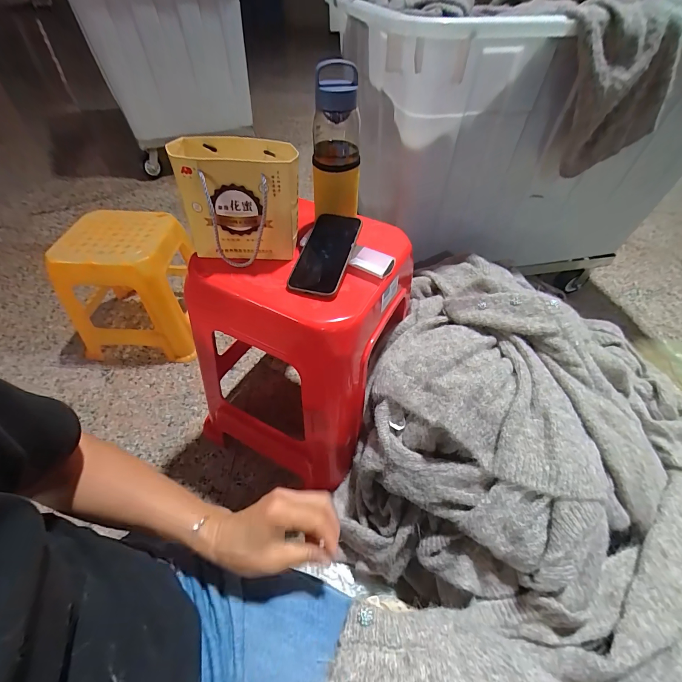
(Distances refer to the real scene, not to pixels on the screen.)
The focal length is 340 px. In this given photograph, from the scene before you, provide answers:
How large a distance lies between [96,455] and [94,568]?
4.17 inches

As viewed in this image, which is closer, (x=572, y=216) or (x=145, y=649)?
(x=145, y=649)

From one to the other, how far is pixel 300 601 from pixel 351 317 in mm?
332

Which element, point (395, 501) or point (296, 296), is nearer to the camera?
point (296, 296)

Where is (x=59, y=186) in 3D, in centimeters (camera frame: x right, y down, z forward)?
(-120.1, -65.7, 143.7)

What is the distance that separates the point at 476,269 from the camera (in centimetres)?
71.6

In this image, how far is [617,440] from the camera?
553mm

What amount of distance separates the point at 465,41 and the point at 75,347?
114.8cm

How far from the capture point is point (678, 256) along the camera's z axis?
1.35 meters

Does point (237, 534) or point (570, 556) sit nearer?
point (237, 534)

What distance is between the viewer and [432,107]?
0.61 m

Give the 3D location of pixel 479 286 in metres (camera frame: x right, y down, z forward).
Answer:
(0.269, -0.105, 0.656)

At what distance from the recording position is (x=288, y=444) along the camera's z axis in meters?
0.67

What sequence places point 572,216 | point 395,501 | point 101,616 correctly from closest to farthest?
point 101,616 → point 395,501 → point 572,216

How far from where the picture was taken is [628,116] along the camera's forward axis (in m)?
0.62

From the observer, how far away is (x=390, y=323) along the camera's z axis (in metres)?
0.65

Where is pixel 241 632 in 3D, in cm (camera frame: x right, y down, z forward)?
(-9.6, 28.3, 32.7)

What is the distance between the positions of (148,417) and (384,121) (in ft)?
2.96

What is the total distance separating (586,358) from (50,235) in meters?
1.74

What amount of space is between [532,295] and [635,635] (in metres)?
0.51

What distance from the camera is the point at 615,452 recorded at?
544mm

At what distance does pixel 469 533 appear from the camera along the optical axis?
0.51 m

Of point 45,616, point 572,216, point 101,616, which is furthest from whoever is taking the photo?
point 572,216
